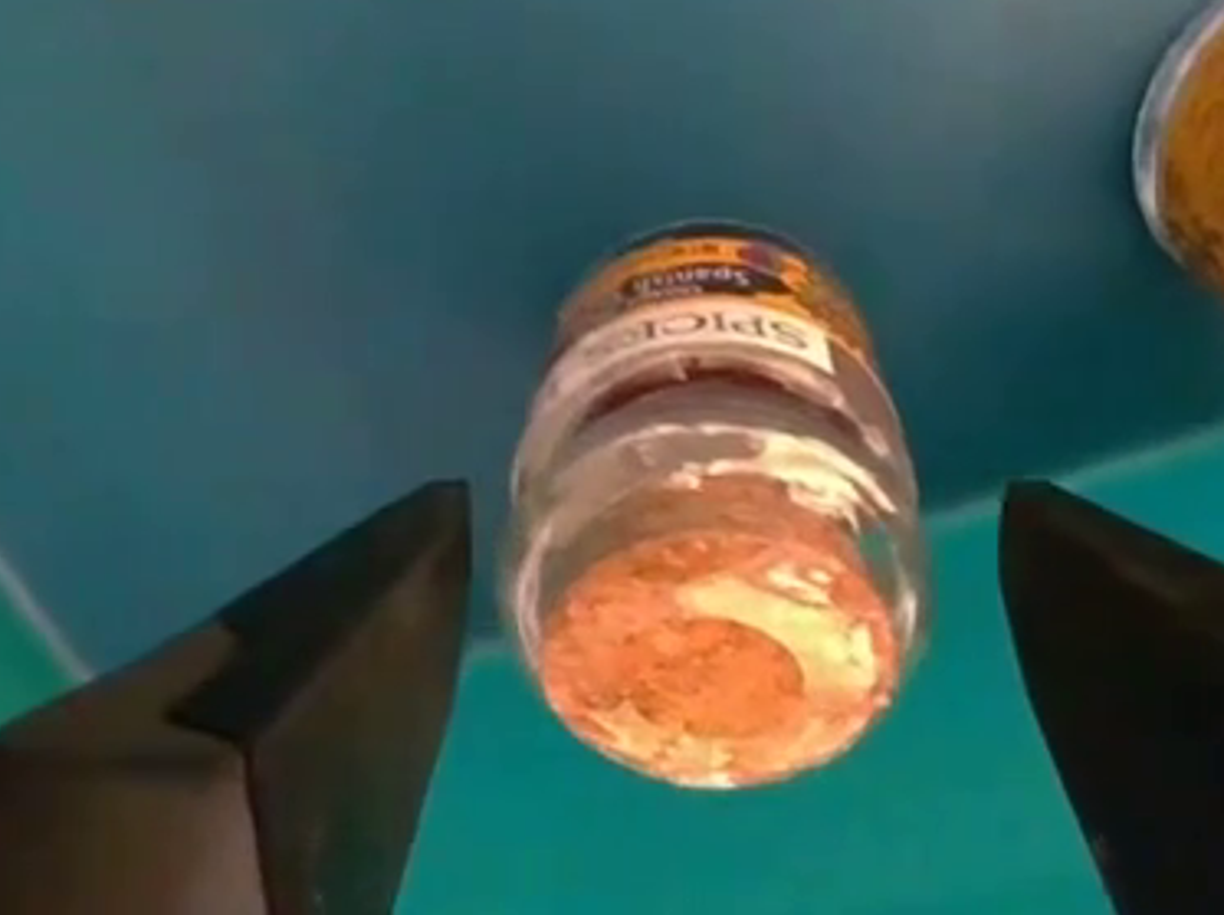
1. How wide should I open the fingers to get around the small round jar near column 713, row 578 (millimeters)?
Roughly 36 millimeters.
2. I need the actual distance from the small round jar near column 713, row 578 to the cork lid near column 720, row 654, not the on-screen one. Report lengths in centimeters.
Roughly 0.7 centimeters.
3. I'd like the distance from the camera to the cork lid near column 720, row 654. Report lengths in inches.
Roughly 3.4 inches.
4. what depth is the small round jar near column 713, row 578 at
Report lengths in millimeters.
Roughly 84 millimeters.
